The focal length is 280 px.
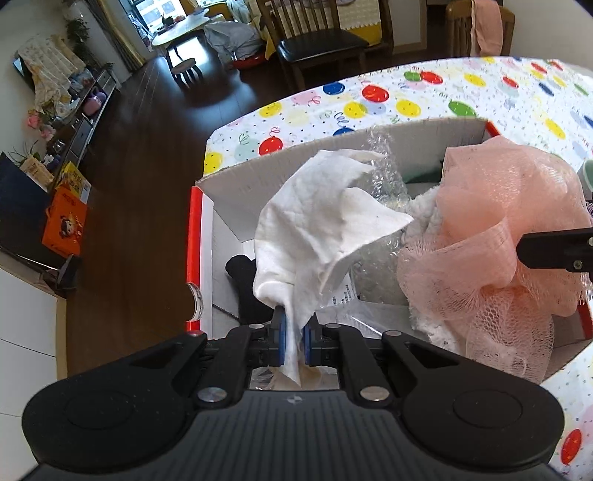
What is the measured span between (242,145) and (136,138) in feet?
7.080

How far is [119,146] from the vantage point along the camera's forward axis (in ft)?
6.619

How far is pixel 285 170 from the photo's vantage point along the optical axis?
0.233 m

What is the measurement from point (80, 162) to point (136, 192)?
1107 mm

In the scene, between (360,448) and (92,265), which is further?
(92,265)

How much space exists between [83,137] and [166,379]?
118.22 inches

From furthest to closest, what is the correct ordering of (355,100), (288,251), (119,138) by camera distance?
(119,138) → (355,100) → (288,251)

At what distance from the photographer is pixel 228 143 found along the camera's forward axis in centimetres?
41.2

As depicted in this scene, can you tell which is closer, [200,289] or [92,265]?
[200,289]

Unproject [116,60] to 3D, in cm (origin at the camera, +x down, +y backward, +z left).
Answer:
(-277.7, -277.7, 261.2)

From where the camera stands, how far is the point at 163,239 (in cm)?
133.7

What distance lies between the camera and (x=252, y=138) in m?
0.402

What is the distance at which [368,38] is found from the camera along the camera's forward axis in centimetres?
141.7

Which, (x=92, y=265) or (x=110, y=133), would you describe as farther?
(x=110, y=133)

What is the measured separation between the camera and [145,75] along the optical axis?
2850 mm

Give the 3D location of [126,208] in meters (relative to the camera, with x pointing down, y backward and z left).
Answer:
(-0.255, -1.558, 1.078)

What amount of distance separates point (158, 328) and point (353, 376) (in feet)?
4.105

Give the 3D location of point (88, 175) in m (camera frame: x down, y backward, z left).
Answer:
(-0.652, -1.957, 1.857)

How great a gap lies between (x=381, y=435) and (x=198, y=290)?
0.550 ft

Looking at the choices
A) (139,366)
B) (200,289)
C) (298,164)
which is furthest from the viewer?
(298,164)

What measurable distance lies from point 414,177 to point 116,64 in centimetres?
457.8

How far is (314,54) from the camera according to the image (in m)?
1.110

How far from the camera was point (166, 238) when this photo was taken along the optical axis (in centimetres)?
133.5
